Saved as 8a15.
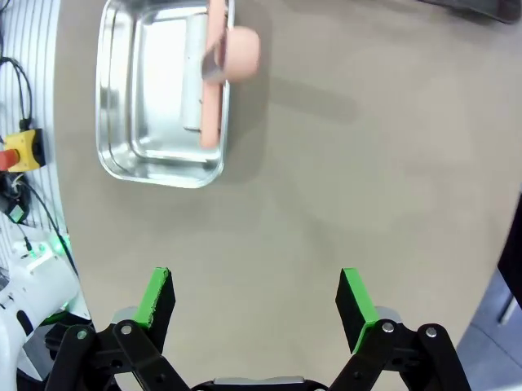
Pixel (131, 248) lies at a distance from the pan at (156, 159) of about 128 millimeters.
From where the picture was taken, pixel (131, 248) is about 348 millimeters away.
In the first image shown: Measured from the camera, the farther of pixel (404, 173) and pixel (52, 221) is pixel (52, 221).
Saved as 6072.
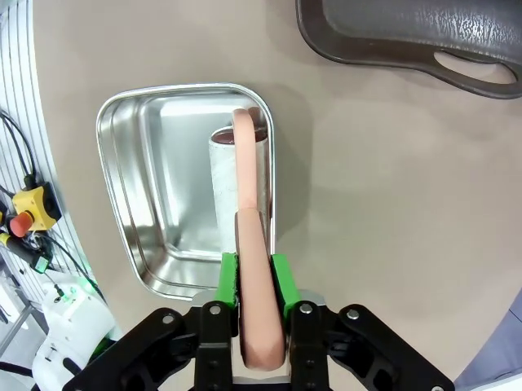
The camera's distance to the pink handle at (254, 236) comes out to 155 millimeters.
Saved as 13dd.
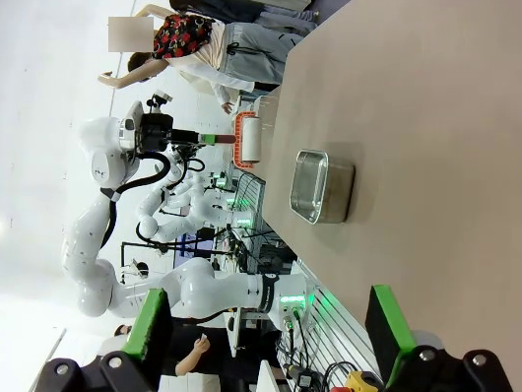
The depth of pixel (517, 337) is 234 millimeters.
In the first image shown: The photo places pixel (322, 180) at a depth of 294 millimeters.
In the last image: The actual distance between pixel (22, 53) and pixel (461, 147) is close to 5176 millimeters.
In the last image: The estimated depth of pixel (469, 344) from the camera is 288 millimeters.
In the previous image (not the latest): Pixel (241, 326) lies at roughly 110 millimeters from the camera.
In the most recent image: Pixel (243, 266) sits 2282 millimeters from the camera.
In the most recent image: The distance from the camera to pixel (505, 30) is 278 millimeters.
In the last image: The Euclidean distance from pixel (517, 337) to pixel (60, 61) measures 5016 millimeters.
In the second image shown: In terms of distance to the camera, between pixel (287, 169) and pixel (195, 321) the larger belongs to pixel (287, 169).
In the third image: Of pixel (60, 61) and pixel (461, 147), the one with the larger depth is pixel (60, 61).
